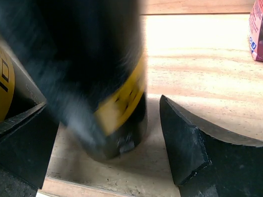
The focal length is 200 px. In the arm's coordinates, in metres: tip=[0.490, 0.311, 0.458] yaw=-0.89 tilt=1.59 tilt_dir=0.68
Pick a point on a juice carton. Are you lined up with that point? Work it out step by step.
Juice carton: at (262, 23)
Spot straight below the gripper: (113, 110)
Error right in the image ~ 0.125 m
Error up in the image ~ 0.051 m
Image right, in the arm's axes = (cos(yaw), sin(yaw)) = (cos(-0.89), sin(-0.89)) = (0.629, -0.777)
Image up, in the arm's axes = (-sin(yaw), cos(yaw)) = (0.777, 0.629)
Move = error right * image right + error up * image up = 0.125 * (0.629, -0.777) + 0.051 * (0.777, 0.629) = (0.118, -0.065) m
New position = tip + move = (0.490, 0.311) + (0.118, -0.065) = (0.608, 0.246) m
Distance to move = sqrt(0.118**2 + (-0.065)**2) = 0.135 m
Lined up (within 0.02 m)? 0.135 >= 0.02, so no
